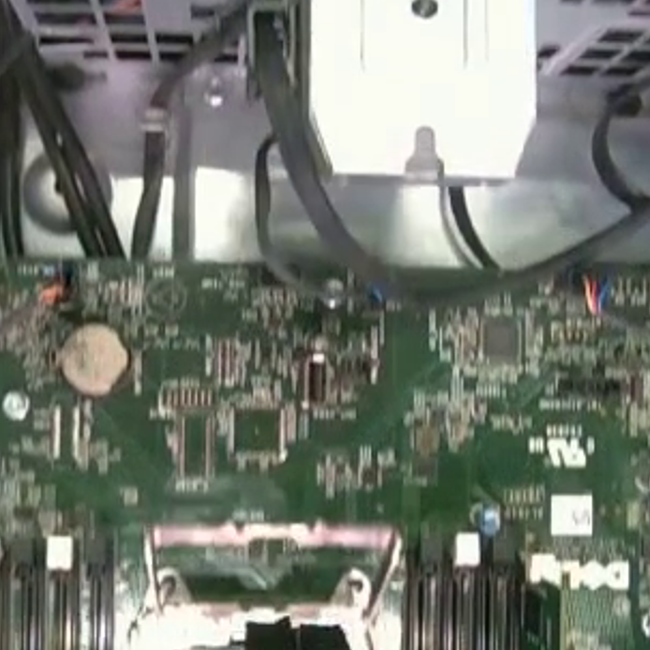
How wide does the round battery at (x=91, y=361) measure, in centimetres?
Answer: 2.0 centimetres
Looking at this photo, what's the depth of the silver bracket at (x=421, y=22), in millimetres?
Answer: 181 millimetres
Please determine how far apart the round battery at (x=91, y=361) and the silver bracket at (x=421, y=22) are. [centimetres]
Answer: 13.3 centimetres
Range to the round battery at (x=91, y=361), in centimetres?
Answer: 25.3 centimetres
